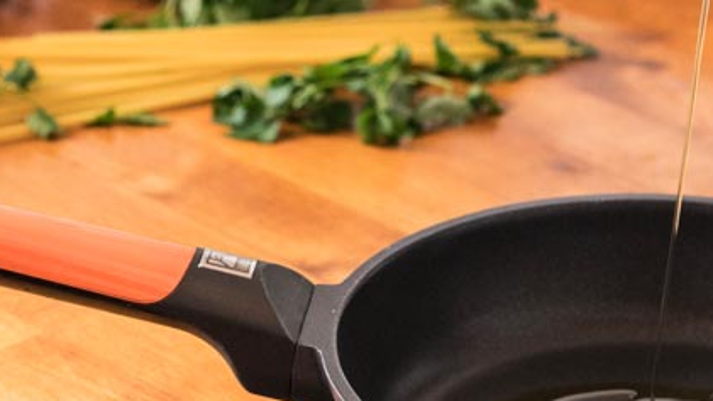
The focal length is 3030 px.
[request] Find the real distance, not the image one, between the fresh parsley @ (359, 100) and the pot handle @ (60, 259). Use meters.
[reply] 0.39
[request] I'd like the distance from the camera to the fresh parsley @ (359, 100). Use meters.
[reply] 1.48
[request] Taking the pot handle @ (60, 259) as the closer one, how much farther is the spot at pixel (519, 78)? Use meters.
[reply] 0.41
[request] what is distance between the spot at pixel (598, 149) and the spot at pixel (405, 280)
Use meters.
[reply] 0.30
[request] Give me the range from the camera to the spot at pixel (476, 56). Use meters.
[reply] 1.52
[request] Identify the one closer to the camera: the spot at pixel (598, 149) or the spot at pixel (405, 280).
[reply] spot at pixel (405, 280)
